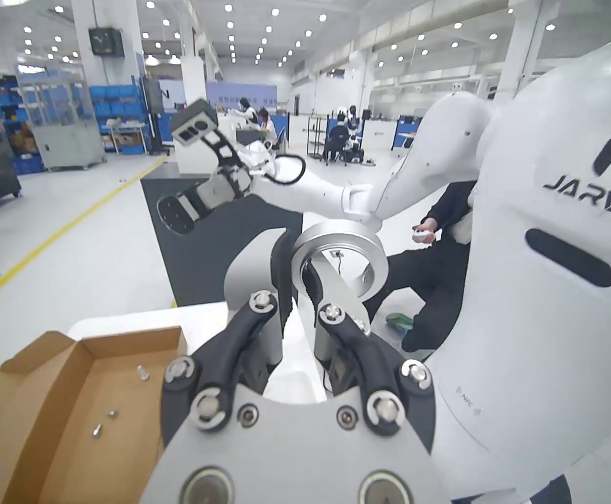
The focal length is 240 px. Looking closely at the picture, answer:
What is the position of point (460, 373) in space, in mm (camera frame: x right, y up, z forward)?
(209, -164, 310)

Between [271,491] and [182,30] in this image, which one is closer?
[271,491]

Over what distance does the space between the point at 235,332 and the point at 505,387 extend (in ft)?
1.050

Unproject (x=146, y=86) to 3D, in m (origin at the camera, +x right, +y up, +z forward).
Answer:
(-3.509, 3.665, 4.798)

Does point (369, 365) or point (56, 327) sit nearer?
point (369, 365)

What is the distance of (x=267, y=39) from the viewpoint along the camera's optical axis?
239.66 inches

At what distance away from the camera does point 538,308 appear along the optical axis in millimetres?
206

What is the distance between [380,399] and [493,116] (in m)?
0.402

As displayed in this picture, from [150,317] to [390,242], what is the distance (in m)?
2.408

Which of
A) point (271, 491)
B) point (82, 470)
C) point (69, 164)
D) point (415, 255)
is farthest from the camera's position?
point (69, 164)

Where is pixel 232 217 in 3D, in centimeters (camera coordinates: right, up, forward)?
(-36.1, 17.0, 113.7)

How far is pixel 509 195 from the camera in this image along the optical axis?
21.7 cm

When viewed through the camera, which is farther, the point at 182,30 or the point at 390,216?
the point at 182,30

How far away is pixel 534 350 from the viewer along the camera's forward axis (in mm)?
215

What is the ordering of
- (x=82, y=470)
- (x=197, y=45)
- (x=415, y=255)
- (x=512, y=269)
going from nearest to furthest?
(x=512, y=269) → (x=82, y=470) → (x=415, y=255) → (x=197, y=45)

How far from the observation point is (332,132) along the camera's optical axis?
5.350 m

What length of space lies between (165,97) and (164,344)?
25.309ft

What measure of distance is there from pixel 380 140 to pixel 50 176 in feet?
25.087

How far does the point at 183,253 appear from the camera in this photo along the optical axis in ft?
3.859

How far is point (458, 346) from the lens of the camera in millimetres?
324

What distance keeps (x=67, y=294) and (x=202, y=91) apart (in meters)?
6.472

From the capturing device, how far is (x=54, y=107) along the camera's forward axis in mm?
3862

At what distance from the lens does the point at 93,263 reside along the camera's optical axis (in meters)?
1.956
